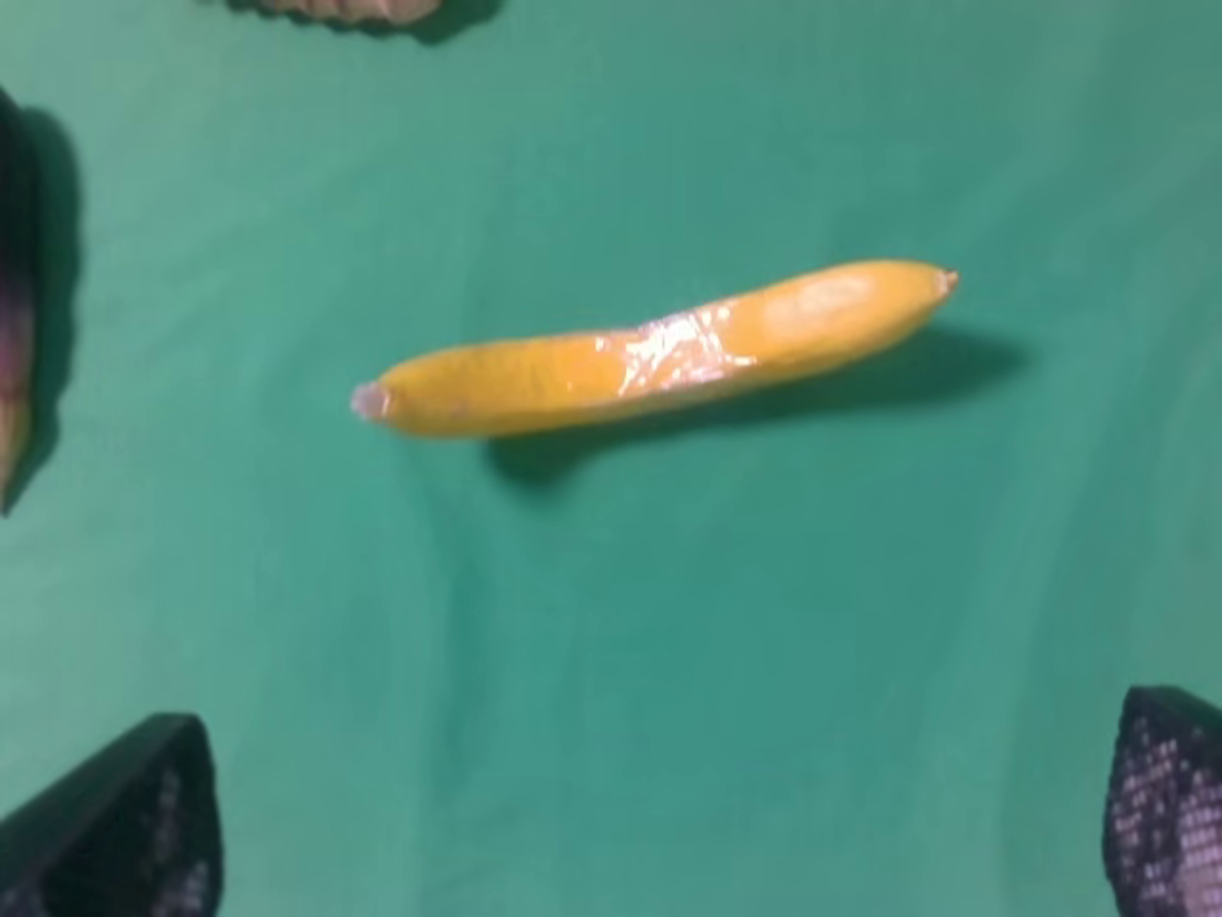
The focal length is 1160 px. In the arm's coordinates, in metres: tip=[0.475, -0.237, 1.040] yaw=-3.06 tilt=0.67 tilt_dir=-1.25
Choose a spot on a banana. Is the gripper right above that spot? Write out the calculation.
Banana: pixel (812, 323)
Spot straight below the gripper: (743, 753)
Offset right in the image ~ 0.027 m
Offset up in the image ~ 0.128 m
Image right, in the arm's axes = (cos(yaw), sin(yaw)) = (cos(-3.06), sin(-3.06)) = (-0.997, -0.082)
Image up, in the arm's axes = (-sin(yaw), cos(yaw)) = (0.082, -0.997)
Move = offset right * image right + offset up * image up = 0.027 * (-0.997, -0.082) + 0.128 * (0.082, -0.997) = (-0.016, -0.130) m
New position = tip + move = (0.475, -0.237) + (-0.016, -0.130) = (0.459, -0.367) m
Length of the move = sqrt((-0.016)**2 + (-0.130)**2) = 0.131 m
Lined up (within 0.02 m)? 0.131 >= 0.02, so no
